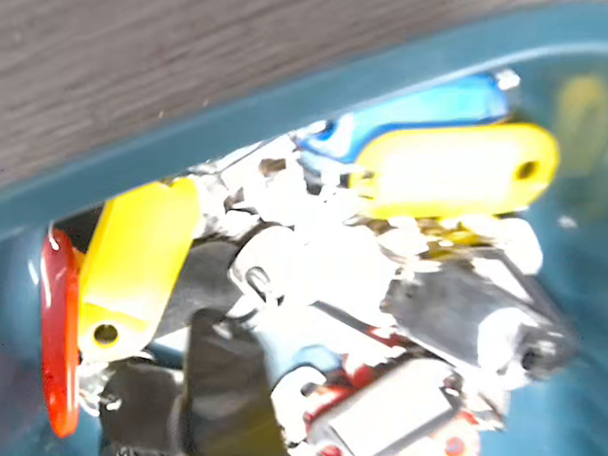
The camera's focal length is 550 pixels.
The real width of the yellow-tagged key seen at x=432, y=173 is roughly 0.020 m.
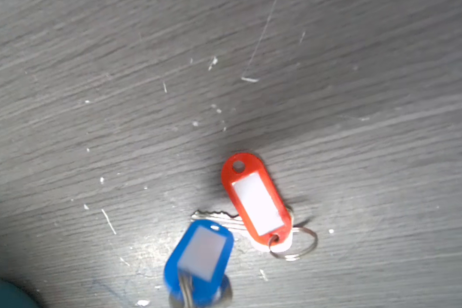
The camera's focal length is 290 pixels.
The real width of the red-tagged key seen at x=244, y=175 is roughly 0.021 m.
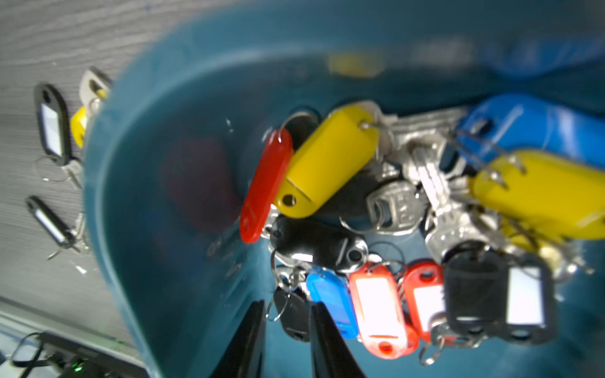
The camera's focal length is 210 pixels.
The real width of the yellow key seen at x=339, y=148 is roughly 0.020 m.
